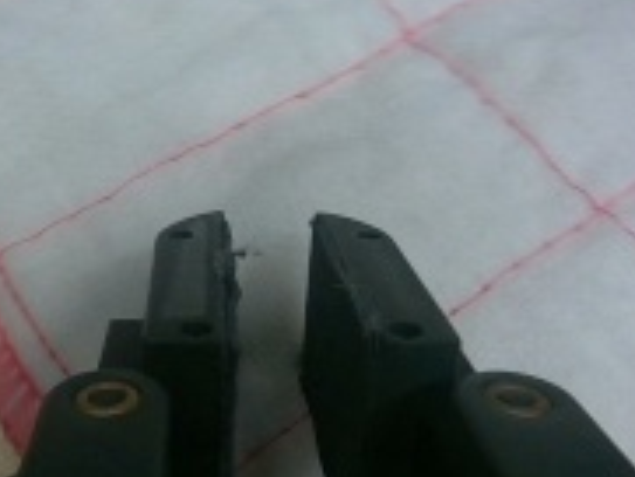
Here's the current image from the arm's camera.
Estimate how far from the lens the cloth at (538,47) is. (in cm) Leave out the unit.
14.9
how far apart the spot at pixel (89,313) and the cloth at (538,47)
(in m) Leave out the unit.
0.095
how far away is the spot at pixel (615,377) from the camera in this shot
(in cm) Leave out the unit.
11.0
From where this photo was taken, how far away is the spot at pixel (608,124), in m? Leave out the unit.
0.143
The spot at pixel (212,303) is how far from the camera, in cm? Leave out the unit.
7.9
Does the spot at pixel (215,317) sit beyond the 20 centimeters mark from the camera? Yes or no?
No.
